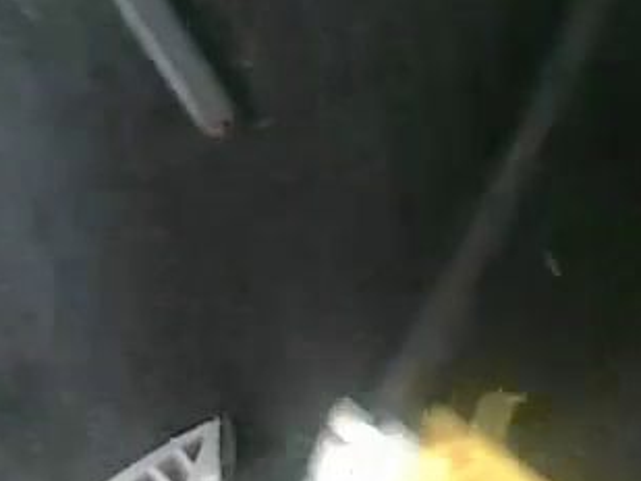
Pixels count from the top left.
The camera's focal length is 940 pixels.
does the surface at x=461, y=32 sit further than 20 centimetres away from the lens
no
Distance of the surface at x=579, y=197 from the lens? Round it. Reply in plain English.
Around 10 centimetres.
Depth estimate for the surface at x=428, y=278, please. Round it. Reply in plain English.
About 10 centimetres from the camera.
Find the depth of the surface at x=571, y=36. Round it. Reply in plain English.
The depth is 9 centimetres.
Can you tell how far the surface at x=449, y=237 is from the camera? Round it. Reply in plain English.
The camera is 10 centimetres from the surface at x=449, y=237.
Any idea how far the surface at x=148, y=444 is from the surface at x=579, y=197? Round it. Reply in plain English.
I'd say 6 centimetres.
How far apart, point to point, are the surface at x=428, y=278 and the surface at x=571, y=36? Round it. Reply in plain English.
roughly 3 centimetres
